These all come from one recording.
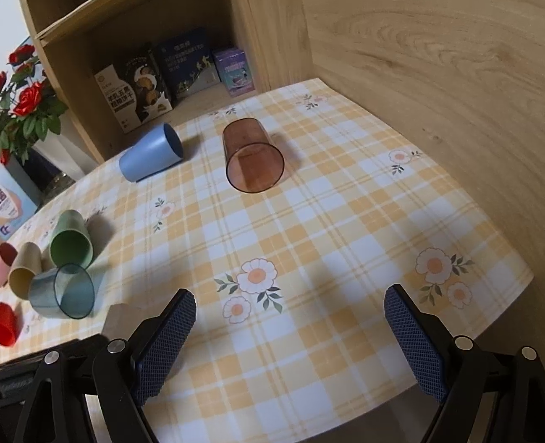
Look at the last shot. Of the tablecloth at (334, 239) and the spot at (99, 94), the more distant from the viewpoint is the spot at (99, 94).
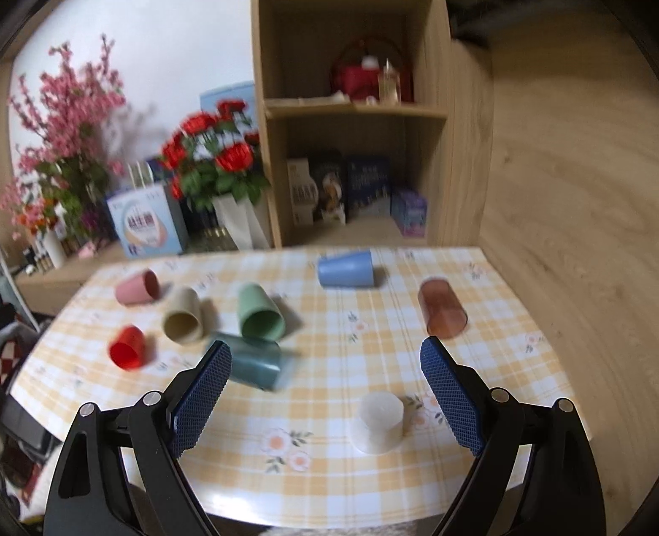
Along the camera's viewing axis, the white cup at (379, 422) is 21.9 cm out.
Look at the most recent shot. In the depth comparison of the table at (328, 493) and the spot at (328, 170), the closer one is the table at (328, 493).
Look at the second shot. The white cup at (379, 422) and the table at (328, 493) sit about 10.6 cm from each other.
